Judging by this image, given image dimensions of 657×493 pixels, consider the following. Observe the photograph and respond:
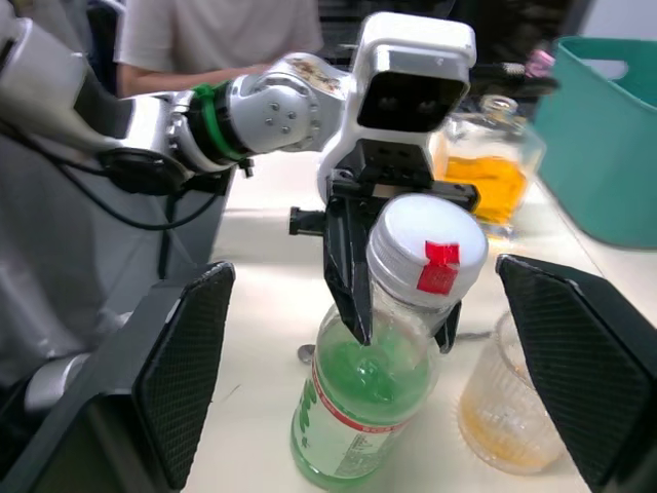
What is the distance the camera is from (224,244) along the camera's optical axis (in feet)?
1.296

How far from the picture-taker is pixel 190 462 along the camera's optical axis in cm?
7.4

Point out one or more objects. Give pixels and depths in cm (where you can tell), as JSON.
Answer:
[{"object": "bottle", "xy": [376, 396], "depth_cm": 17.4}, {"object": "glass", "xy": [508, 411]}]

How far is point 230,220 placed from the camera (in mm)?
424

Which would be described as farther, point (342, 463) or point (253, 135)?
point (253, 135)

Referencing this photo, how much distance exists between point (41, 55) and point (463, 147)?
1.127ft

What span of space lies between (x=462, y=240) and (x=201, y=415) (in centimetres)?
8.5

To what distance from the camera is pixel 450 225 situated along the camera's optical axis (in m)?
0.126

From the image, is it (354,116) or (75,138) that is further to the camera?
(75,138)

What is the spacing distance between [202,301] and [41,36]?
0.871ft

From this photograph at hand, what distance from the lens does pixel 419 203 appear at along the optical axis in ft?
0.441

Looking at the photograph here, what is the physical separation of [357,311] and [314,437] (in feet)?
0.339

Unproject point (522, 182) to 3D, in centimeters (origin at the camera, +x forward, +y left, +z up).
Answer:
(39.6, -19.1, 5.9)

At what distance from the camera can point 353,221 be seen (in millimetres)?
174

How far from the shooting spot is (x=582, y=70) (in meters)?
0.456

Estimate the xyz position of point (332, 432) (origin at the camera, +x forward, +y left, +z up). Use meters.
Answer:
(0.198, -0.002, -0.093)

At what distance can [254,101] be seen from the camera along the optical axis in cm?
27.1

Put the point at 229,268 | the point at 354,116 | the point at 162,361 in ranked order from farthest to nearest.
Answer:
the point at 354,116, the point at 229,268, the point at 162,361
